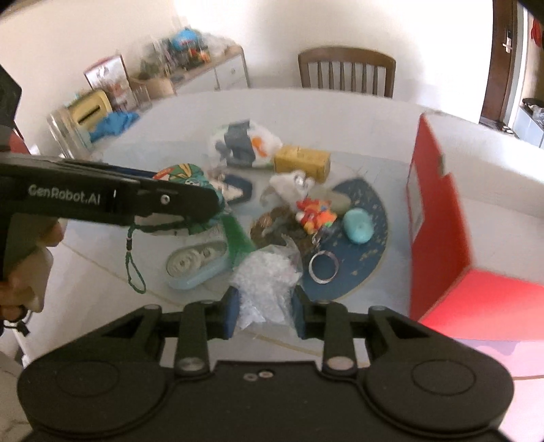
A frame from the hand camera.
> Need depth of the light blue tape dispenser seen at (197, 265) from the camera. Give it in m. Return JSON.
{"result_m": 0.251}
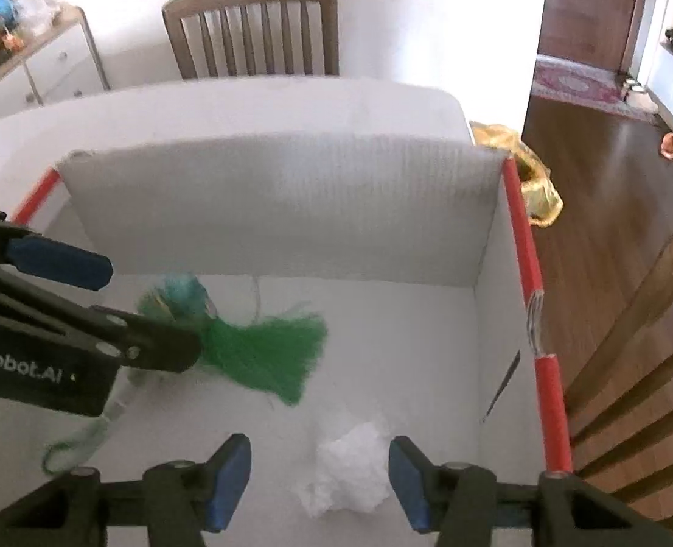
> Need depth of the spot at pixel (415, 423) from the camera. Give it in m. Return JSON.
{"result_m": 0.237}
